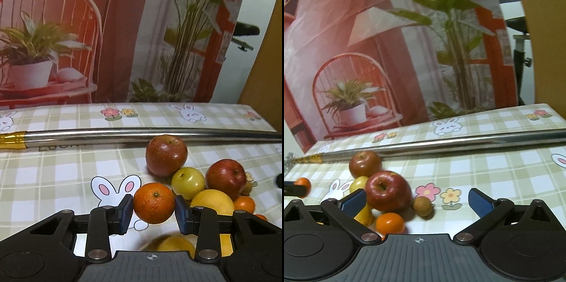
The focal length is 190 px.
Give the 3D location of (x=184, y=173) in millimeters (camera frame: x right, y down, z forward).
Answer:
(60, 44, 252)

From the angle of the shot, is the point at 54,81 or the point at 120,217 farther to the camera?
the point at 54,81

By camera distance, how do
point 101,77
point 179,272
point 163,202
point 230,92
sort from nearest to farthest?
point 179,272, point 163,202, point 101,77, point 230,92

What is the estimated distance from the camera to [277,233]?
0.190ft

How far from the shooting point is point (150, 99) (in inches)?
27.92

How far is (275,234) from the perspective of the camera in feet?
0.188

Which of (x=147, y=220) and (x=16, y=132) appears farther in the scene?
(x=16, y=132)

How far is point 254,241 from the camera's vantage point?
0.187ft

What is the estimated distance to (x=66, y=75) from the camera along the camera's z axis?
0.536m

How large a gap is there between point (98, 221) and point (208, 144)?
0.337m

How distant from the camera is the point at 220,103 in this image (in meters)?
0.573

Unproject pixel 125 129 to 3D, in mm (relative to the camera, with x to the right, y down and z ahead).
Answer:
(-27, -21, 327)

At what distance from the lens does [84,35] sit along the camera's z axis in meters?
0.473

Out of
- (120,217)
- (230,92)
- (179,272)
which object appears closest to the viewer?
(179,272)

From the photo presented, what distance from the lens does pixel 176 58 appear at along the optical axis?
2.052 feet

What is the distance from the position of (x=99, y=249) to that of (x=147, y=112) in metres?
0.398

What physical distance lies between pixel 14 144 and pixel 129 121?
0.235 m

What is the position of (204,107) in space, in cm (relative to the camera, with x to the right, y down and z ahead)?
(18.3, -10.0, 52.2)

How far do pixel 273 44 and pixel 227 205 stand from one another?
0.612 metres

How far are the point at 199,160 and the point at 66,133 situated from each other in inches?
9.47

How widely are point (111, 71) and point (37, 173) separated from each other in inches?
17.31

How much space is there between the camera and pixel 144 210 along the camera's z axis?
0.455 ft

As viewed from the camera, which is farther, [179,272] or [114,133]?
[114,133]
